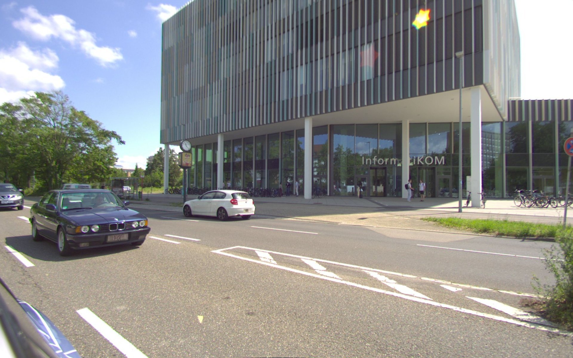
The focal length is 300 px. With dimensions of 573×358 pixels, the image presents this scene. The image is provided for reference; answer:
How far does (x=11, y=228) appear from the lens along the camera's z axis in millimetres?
10787

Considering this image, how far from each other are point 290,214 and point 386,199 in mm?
14918

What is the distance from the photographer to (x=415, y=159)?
31719 mm

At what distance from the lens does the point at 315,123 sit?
105 feet

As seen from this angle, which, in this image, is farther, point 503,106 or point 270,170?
point 270,170

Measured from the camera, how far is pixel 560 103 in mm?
30180

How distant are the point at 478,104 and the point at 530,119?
15.5 metres

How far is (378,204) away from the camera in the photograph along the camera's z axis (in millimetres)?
22877

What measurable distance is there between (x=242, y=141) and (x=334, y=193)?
16.5 m

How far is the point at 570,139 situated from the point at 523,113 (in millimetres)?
26293

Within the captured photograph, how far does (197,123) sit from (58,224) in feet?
121

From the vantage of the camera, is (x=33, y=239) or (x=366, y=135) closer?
(x=33, y=239)

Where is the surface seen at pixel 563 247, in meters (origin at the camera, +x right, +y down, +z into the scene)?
(7.47, 1.79, 7.89)

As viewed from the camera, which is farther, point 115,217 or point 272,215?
point 272,215

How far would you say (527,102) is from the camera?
1206 inches

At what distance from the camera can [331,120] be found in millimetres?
30921

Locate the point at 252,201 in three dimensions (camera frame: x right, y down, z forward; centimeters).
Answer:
(-128, 101, 1308)

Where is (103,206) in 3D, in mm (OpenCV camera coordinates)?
(-4792, 750, 7992)

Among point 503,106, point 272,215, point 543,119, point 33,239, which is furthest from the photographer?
point 543,119

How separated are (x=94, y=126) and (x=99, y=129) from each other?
111 centimetres

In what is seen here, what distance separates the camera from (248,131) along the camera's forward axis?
3673 centimetres

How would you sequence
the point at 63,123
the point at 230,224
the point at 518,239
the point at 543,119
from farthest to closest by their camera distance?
1. the point at 63,123
2. the point at 543,119
3. the point at 230,224
4. the point at 518,239

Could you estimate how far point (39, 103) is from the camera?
45.4m
